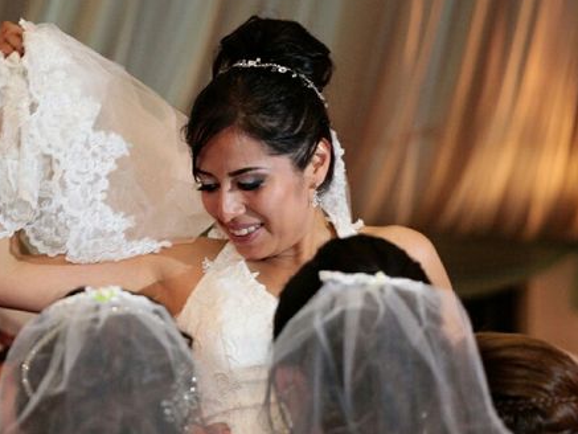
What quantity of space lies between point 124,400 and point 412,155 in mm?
4564

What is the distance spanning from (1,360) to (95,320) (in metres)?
2.53

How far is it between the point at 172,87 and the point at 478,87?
54.9 inches

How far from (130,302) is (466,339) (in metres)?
0.43

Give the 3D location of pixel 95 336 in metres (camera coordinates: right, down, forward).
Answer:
(-0.24, 0.15, 1.72)

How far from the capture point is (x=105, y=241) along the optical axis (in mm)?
2706

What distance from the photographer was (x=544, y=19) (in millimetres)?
5933

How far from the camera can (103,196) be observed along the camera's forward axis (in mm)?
2722

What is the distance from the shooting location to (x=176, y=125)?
292 cm

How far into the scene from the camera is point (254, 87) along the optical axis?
256 cm

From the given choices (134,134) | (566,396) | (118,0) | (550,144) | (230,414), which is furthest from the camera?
(550,144)

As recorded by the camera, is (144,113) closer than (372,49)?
Yes

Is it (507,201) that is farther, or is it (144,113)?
(507,201)

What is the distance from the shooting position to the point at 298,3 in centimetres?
534

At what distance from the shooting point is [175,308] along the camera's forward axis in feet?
8.90

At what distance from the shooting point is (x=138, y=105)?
2851mm

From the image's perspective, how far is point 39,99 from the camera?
101 inches

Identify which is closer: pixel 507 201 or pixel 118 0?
pixel 118 0

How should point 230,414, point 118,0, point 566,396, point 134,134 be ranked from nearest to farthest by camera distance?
point 566,396
point 230,414
point 134,134
point 118,0

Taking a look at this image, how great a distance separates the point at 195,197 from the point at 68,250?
339 millimetres

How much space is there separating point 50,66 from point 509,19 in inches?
139

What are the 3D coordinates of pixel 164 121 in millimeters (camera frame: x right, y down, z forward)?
(-253, -195, 2897)

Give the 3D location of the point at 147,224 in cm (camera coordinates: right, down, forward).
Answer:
(-28, 1, 280)
